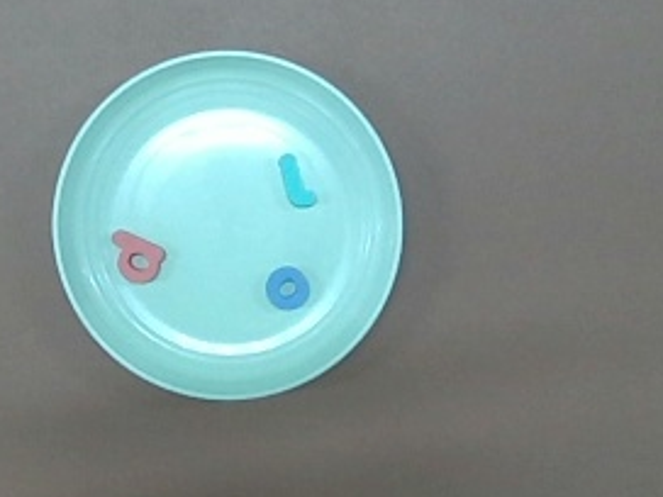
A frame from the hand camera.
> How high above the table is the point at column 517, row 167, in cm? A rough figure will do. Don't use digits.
Zero centimetres
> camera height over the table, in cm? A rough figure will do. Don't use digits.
Fifty-six centimetres
